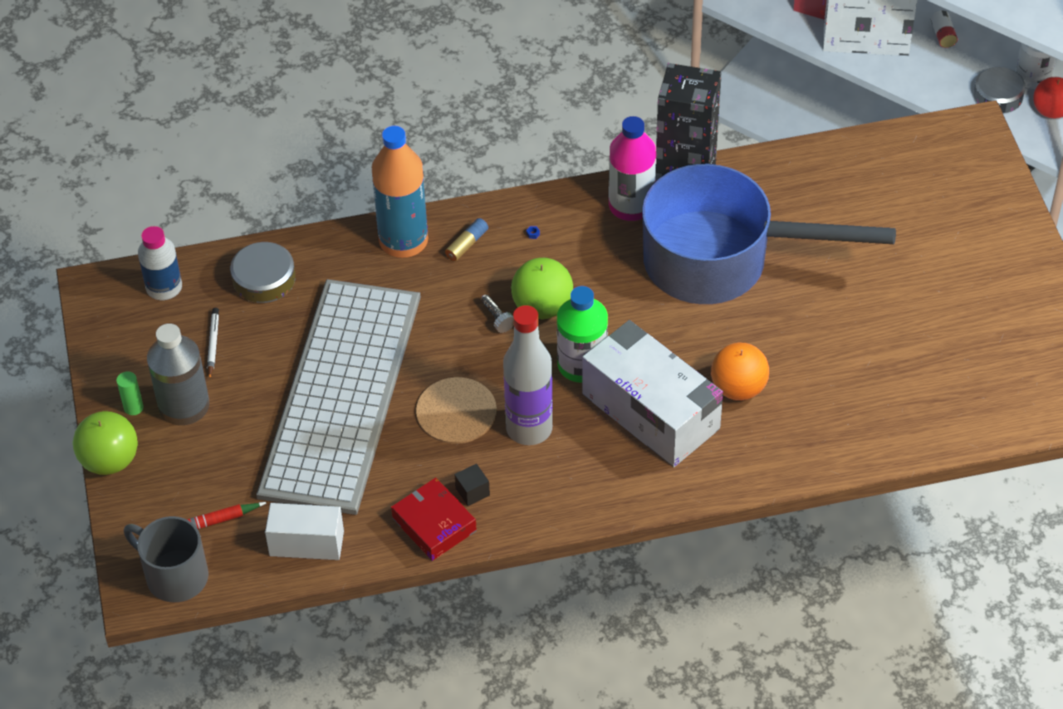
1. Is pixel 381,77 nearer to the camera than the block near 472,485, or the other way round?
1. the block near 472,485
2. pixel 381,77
1
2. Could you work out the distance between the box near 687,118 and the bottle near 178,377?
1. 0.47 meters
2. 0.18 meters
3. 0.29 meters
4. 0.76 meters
4
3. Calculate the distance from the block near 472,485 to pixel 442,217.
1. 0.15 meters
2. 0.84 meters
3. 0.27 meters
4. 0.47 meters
4
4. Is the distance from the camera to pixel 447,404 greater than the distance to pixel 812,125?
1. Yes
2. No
2
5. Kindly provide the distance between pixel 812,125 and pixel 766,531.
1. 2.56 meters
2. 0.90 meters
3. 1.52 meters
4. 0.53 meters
2
